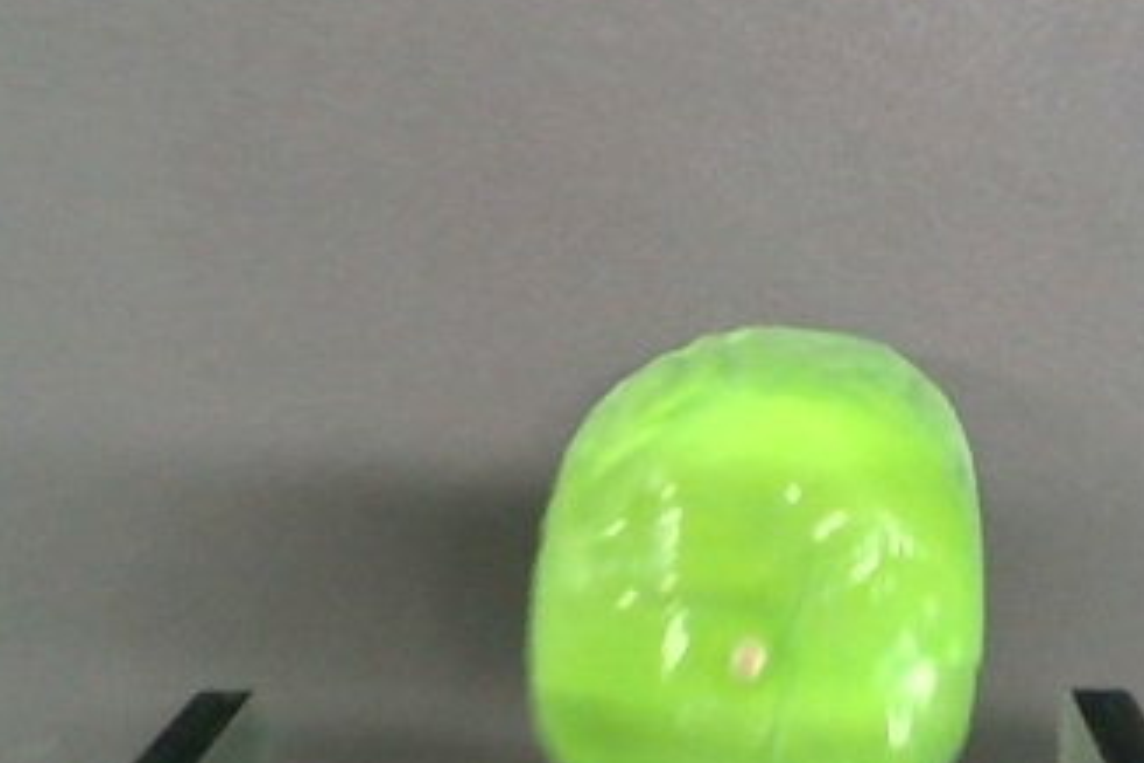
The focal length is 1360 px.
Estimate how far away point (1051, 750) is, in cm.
23.6
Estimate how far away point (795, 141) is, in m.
0.23
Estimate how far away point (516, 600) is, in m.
0.24
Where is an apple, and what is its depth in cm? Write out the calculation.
Location: (753, 586)
Opposite edges: (530, 602), (984, 602)
Apparent size = 984 - 530 = 454 px
Actual size ~ 5.7 cm
Distance = focal length * actual size / apparent size = 1360 * 5.7 / 454 = 17.1 cm
